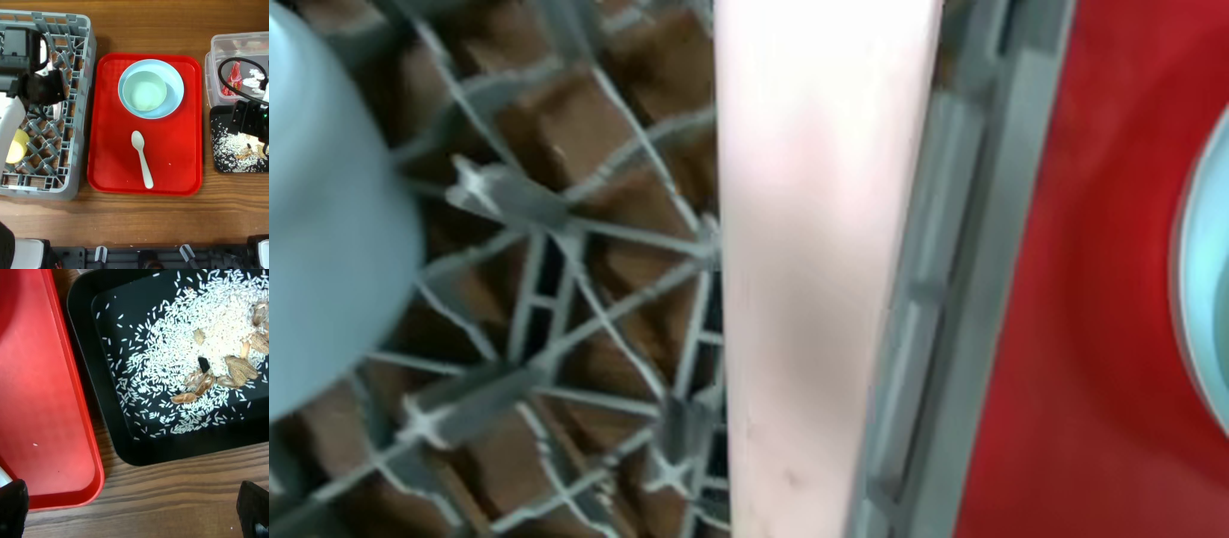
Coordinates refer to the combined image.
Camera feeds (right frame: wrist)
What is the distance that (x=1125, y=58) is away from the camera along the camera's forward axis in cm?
27.1

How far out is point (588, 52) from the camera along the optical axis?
0.244 meters

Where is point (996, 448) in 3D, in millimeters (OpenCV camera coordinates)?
(88, 64, 266)

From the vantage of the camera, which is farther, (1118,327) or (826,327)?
(1118,327)

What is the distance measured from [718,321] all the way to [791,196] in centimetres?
17.6

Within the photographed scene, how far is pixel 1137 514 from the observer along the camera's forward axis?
0.884 feet

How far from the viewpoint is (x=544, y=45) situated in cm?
24.5

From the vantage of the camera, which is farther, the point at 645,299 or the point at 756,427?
the point at 645,299

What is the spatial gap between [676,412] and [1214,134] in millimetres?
199

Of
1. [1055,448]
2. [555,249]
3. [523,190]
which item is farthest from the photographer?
[1055,448]

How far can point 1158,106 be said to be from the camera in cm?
27.2

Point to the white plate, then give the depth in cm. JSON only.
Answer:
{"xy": [826, 249], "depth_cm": 7.2}

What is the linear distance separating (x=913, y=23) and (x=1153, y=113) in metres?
0.246

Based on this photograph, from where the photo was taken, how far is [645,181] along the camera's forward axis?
0.814 feet

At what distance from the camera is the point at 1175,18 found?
0.273 meters

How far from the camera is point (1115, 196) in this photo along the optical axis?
270 millimetres

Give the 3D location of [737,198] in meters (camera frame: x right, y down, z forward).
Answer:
(-0.001, -0.006, 0.073)

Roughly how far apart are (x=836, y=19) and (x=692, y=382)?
0.188 metres
